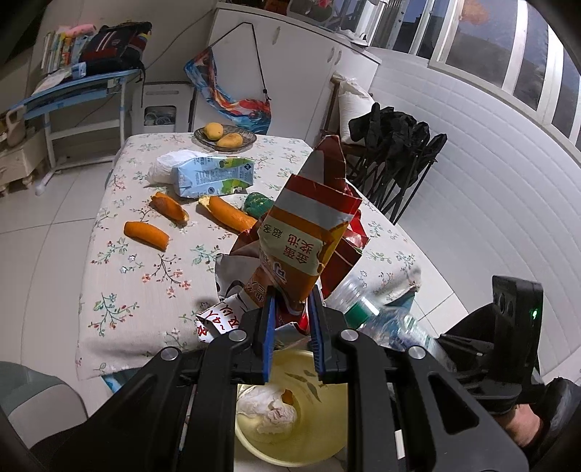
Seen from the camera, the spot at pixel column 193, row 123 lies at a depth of 111.2 centimeters.
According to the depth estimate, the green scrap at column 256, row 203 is 29.9 centimeters from the camera.
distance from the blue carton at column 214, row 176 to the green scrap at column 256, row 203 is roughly 8.3 centimeters
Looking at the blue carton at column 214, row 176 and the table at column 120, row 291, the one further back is the blue carton.
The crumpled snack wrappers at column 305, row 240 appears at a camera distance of 9.3 centimeters.
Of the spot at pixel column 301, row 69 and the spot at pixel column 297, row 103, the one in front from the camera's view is the spot at pixel column 301, row 69.
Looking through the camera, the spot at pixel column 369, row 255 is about 31.8 centimeters away.
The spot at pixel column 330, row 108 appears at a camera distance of 137.6 centimeters.
